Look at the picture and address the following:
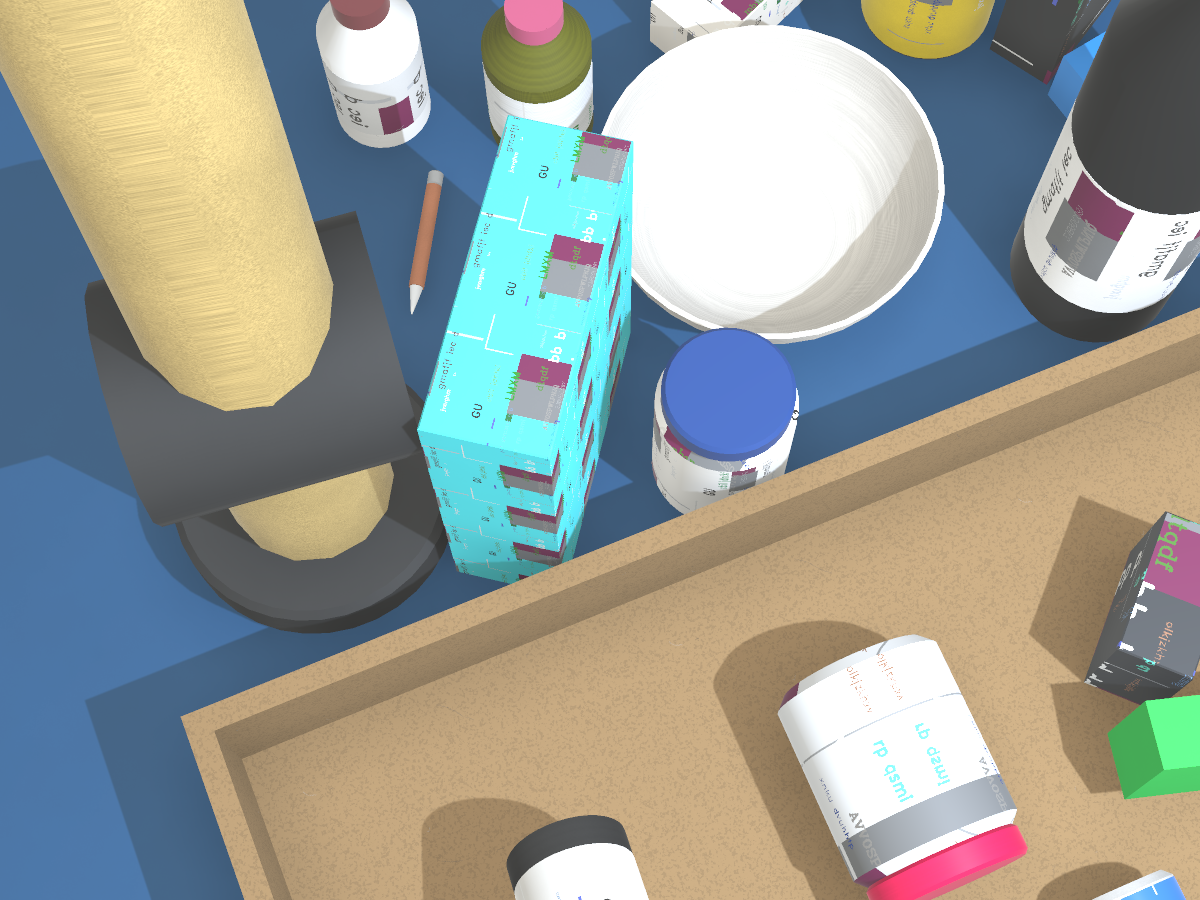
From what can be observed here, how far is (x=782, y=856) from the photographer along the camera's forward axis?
97.1 cm

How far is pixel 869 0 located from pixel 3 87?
49.2 cm

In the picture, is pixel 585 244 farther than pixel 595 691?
No

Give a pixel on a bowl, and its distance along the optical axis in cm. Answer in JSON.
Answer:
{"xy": [776, 182], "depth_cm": 109.2}

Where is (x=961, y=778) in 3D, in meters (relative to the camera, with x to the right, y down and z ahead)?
(0.165, 0.150, 0.903)

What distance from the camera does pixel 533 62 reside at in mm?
1014

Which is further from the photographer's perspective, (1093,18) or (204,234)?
(1093,18)

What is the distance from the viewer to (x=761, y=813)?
979 millimetres

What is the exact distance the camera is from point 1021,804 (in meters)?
0.979

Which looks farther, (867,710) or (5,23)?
(867,710)

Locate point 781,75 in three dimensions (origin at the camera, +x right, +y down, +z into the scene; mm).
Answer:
(99, -205, 1078)

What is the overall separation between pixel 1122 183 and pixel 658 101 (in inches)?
10.67

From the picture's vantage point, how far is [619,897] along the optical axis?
875 mm

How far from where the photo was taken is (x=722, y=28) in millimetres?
1080

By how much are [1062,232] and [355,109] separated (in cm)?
38.0

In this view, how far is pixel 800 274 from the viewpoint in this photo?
107.4cm

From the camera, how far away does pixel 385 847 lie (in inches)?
38.37

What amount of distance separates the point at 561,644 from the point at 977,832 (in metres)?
0.233
